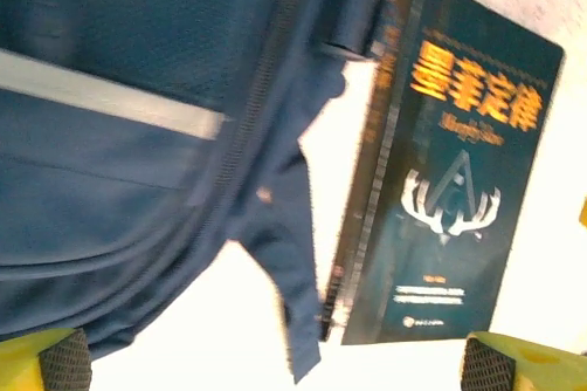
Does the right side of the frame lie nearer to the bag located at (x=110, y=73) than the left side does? no
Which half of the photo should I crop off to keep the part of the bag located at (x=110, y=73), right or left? right
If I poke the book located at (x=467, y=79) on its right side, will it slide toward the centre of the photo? yes
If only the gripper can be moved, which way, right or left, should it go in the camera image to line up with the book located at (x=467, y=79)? right
